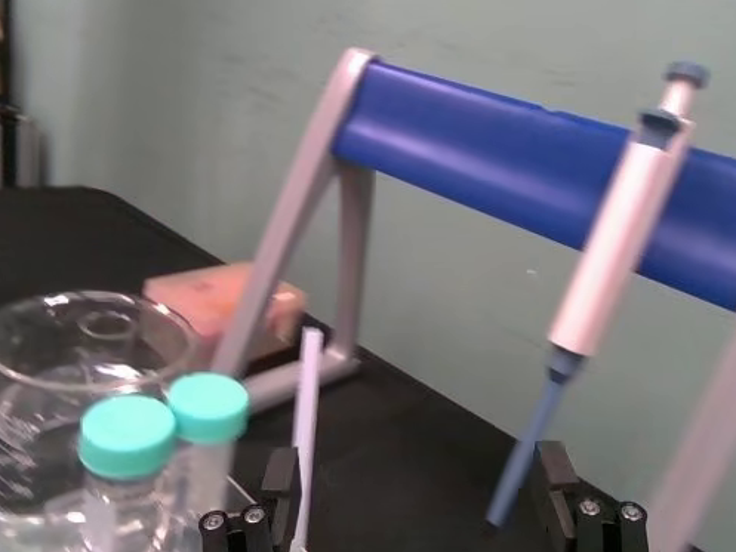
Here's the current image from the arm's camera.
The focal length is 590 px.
Q: How far is the spot at pixel [652, 74] from me, looking through this camera?
A: 61.7 cm
Q: Depth estimate for the spot at pixel [136, 329], please.
A: 32.8 cm
Q: Camera-to-spot at pixel [576, 431] range?
A: 73.8 cm
Q: depth from camera for the spot at pixel [406, 298]
A: 88.1 cm
Q: Which is closer to the camera if you compare the spot at pixel [681, 530] and the spot at pixel [71, 117]?
A: the spot at pixel [681, 530]
Q: Depth estimate for the spot at pixel [188, 203], please.
A: 121.6 cm
